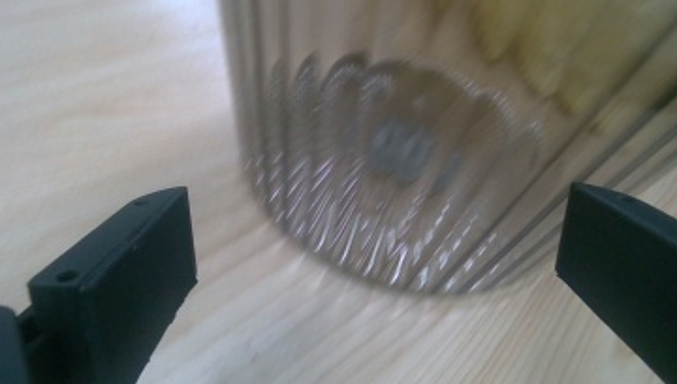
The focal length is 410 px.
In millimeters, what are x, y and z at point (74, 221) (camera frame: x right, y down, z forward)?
(-108, 12, 164)

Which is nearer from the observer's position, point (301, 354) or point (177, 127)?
point (301, 354)

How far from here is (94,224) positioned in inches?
6.47

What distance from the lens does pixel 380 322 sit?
16.1 centimetres

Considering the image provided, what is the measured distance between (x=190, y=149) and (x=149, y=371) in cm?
10.1

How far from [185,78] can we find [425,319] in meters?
0.18

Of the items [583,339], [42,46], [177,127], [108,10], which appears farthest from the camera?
[108,10]

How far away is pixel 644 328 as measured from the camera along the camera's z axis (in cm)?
7.5

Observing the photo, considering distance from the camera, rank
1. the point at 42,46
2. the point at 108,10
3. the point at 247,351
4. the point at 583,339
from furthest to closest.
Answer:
the point at 108,10 → the point at 42,46 → the point at 583,339 → the point at 247,351

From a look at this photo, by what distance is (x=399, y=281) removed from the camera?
0.565ft

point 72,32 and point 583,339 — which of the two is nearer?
point 583,339

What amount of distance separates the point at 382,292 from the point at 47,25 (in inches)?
9.81

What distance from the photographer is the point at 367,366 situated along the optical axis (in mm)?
150

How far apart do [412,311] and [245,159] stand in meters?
0.10

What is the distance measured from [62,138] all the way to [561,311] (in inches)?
9.31

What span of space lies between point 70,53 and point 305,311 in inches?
7.84

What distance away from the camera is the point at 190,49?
0.24 meters

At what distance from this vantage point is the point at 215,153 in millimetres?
198

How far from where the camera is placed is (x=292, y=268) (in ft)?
0.55

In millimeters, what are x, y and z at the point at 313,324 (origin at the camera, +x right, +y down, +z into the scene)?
(-10, 50, 155)

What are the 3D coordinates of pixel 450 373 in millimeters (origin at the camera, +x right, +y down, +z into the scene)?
(42, 68, 154)

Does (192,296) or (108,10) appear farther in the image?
(108,10)

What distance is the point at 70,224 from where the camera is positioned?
162 mm
